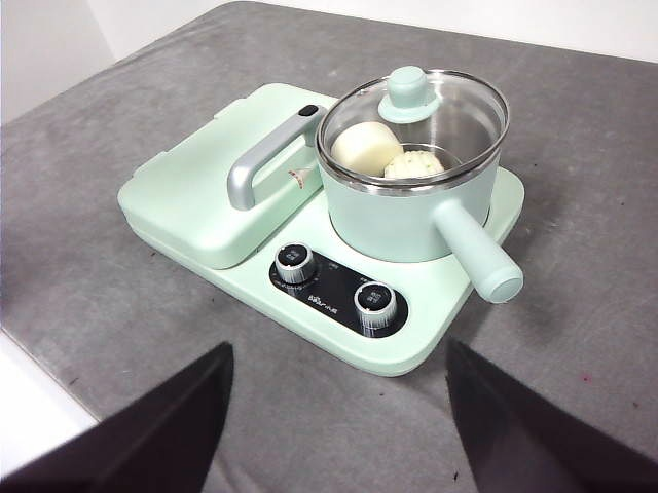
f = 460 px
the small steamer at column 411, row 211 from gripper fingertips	25 centimeters
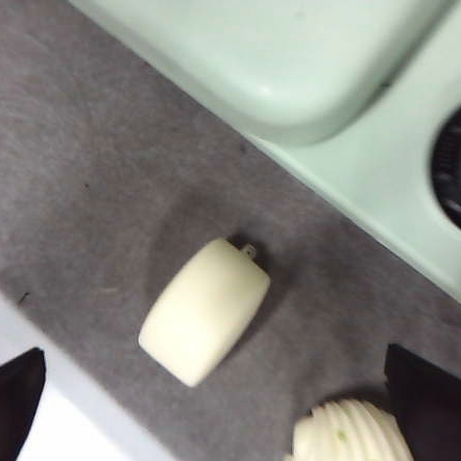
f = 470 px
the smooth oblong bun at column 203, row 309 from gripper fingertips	7 centimeters
